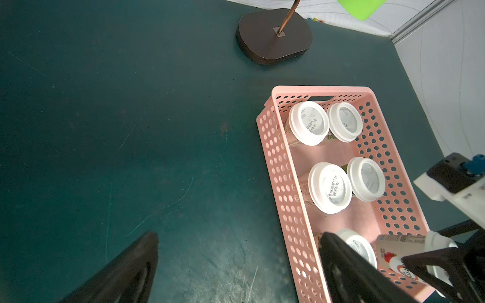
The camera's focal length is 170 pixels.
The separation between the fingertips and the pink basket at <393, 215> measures 40 centimetres.
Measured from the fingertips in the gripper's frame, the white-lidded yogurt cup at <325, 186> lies 13 centimetres to the right, 8 centimetres down and 15 centimetres forward.
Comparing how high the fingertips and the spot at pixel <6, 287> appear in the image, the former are higher.
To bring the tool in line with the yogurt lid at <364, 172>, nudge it right.
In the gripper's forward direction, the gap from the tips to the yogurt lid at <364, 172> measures 18 centimetres.
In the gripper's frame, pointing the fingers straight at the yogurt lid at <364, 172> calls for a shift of 21 centimetres to the right and 8 centimetres down.
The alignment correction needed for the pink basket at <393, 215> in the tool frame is 31 centimetres to the right and 18 centimetres down.
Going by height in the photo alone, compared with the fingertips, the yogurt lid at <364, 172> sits higher.
